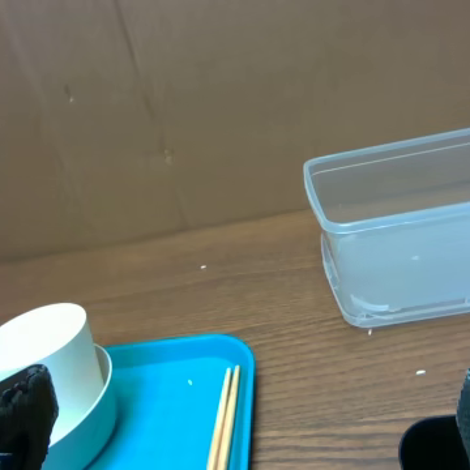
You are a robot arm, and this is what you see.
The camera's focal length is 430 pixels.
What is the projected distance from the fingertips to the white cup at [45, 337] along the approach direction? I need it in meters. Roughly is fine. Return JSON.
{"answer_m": 0.18}

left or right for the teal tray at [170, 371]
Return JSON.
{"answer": "left"}

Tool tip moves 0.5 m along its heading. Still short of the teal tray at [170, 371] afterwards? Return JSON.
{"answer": false}

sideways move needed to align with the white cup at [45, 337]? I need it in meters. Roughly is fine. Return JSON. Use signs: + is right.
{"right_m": -0.16}

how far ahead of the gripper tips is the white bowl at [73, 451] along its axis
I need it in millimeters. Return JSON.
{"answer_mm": 124}

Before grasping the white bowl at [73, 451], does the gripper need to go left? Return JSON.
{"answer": true}

